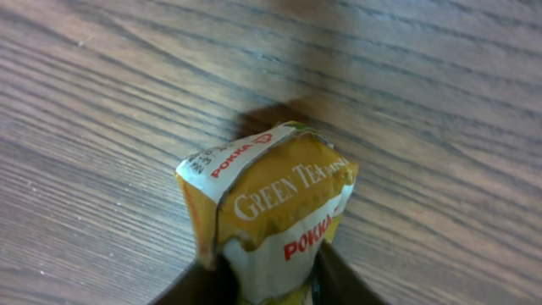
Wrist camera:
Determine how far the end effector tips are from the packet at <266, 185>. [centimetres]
I'd put it at 3.3 centimetres.
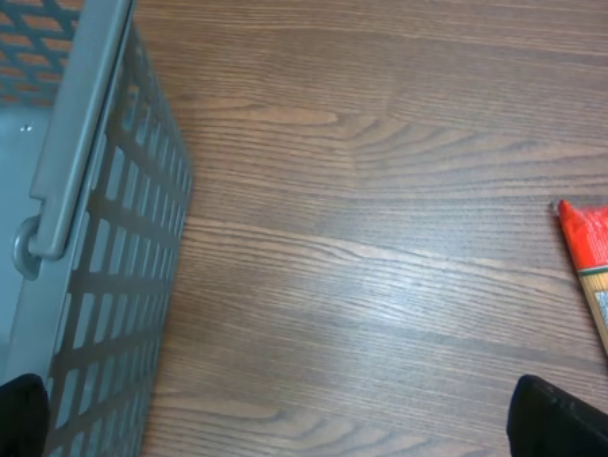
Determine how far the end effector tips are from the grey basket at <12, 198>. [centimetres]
I'd put it at 43.8 centimetres.
